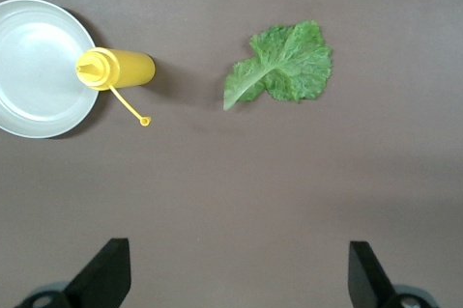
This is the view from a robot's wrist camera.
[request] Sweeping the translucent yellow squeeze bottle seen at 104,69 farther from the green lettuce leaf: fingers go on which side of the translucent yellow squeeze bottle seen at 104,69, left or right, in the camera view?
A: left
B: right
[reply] B
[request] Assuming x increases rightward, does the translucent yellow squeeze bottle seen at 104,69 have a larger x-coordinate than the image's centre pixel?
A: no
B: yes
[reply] A
